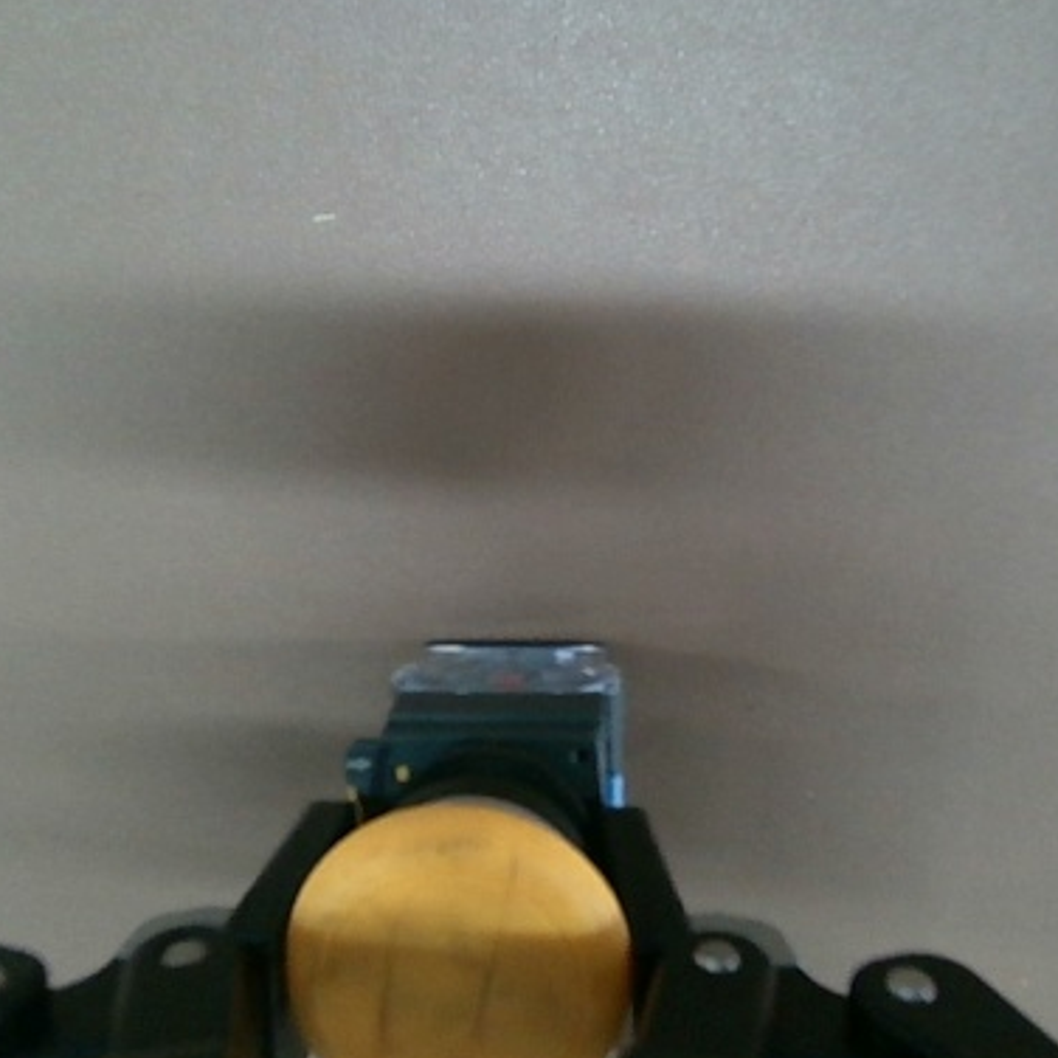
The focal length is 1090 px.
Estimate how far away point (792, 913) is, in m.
0.20
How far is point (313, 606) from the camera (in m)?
0.19
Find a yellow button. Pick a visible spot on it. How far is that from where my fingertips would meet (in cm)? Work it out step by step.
Where the fingertips would meet: pixel (484, 870), depth ≈ 16.4 cm
Yellow button: pixel (457, 941), depth ≈ 11.8 cm
Forward = object depth - fingertip depth = 11.8 - 16.4 = -4.6 cm
Right of the fingertips ≈ 0.0 cm
Down from the fingertips ≈ -0.9 cm
Total distance = √(forward² + right² + down²) = √((-4.6)² + 0.0² + (-0.9)²) = 4.7 cm
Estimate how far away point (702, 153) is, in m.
0.18
